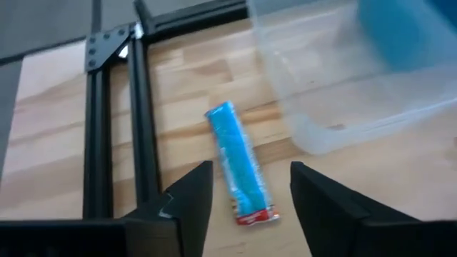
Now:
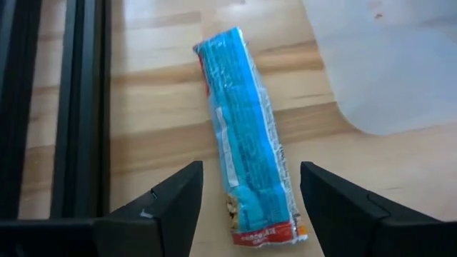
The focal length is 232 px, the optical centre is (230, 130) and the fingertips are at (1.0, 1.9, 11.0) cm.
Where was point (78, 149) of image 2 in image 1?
[147, 179]
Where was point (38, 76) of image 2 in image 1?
[114, 139]
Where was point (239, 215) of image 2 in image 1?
[238, 206]
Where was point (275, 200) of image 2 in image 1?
[257, 197]
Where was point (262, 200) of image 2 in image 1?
[250, 197]
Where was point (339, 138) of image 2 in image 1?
[295, 158]
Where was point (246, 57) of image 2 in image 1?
[234, 118]
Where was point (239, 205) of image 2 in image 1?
[238, 201]
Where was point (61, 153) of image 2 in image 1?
[138, 182]
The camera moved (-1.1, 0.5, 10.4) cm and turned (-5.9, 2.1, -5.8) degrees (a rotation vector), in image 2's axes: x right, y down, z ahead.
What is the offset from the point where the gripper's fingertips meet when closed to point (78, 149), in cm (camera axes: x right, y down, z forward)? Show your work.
Match in image 1: (147, 179)
Lens distortion: small
Without the rotation = (147, 179) rotated by (5.9, -2.1, 5.8) degrees = (135, 146)
Disparity in x = 135 − 78 = 57 px
Pixels from centre = 135 − 230 = -95 px
Depth = (focal length × move right − pixels from centre × move ahead) ÷ disparity = (232 × (-1.1) − (-95) × 10.4) ÷ 57 = (-255.2 − (-988)) ÷ 57 = 732.8 ÷ 57 = 12.9 cm
Right of the camera ≈ -8.6 cm
Down from the camera ≈ 1.1 cm
Offset = (right, down, depth) − fingertips = (-8.6, 1.1, 12.9) − (1.0, 1.9, 11.0) = (-9.6, -0.8, 1.9) cm
Is that point where the fingertips would close? no
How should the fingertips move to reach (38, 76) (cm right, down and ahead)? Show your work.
Match in image 1: (114, 139)
Lens distortion: small
Without the rotation = (114, 139) rotated by (5.9, -2.1, 5.8) degrees = (104, 103)
Disparity in x = 104 − 38 = 66 px
Pixels from centre = 104 − 230 = -126 px
Depth = (focal length × move right − pixels from centre × move ahead) ÷ disparity = (232 × (-1.1) − (-126) × 10.4) ÷ 66 = (-255.2 − (-1310.4)) ÷ 66 = 1055.2 ÷ 66 = 16.0 cm
Right of the camera ≈ -13.4 cm
Down from the camera ≈ -3.8 cm
Offset = (right, down, depth) − fingertips = (-13.4, -3.8, 16.0) − (1.0, 1.9, 11.0) = (-14.4, -5.7, 5.0) cm
Is that point where the fingertips would close? no
